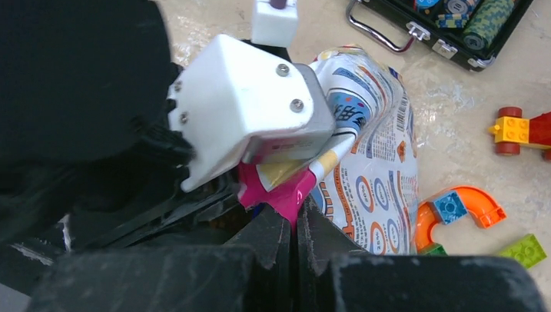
The point at (217, 115) sits 140mm from the camera.
The 3D distance between the point at (499, 37) and the point at (217, 115) comes to 445mm.
Checking the point at (6, 142) against the point at (461, 47), the one with less depth is the point at (6, 142).
Of the point at (256, 193) and the point at (523, 184), the camera is farther from the point at (523, 184).
The point at (442, 55) appears at a camera distance of 448mm.
